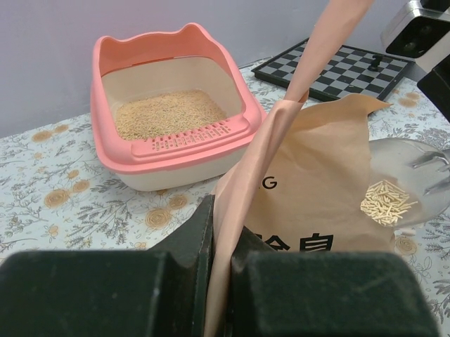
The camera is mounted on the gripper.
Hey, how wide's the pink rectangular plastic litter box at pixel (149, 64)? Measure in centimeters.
26.9 centimeters
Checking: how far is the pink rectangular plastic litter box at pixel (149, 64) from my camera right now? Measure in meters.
0.632 meters
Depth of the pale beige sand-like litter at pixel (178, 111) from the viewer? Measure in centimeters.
60.3 centimeters
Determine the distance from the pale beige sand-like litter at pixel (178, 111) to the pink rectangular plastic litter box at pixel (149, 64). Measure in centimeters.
13.9 centimeters
